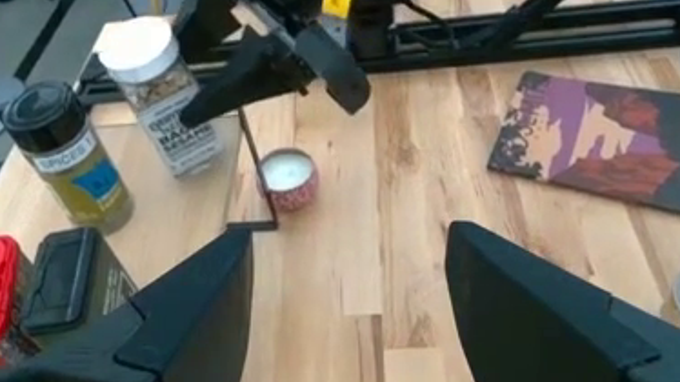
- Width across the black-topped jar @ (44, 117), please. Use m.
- Around 0.042 metres across.
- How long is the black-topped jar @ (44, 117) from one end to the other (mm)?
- Around 111 millimetres long.
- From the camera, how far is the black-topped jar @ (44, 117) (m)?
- The black-topped jar @ (44, 117) sits about 0.343 metres away.
